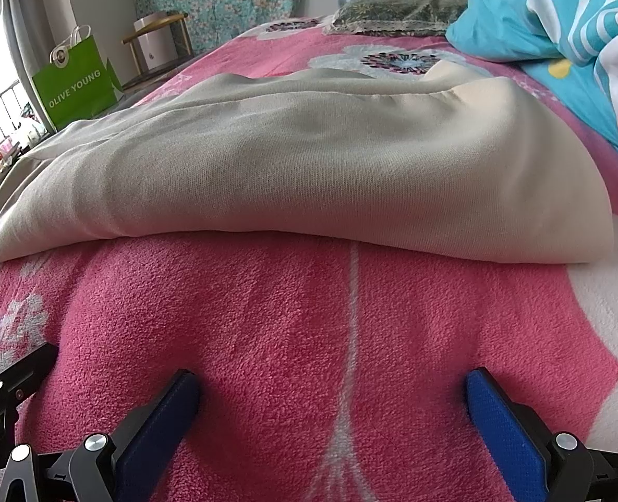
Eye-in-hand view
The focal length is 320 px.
> Is the gap between the camera and pixel 298,38 smaller than 100 centimeters? Answer yes or no.
Yes
> What is the Euclidean distance between pixel 176,53 and pixel 322,62 (cm)? Just the number.
205
> what depth is pixel 86,177 at
(in cm) Just the number.
14
> Please tell me the depth of pixel 322,62 as seen from the camera. (in cm) Just the number.
41
> please estimate depth for pixel 580,429
(in cm) Just the number.
8
> Camera distance of pixel 176,53 (cm)? Just the number.
183
> Give me the range from the camera to pixel 100,179. (in cm) Just the number.
14
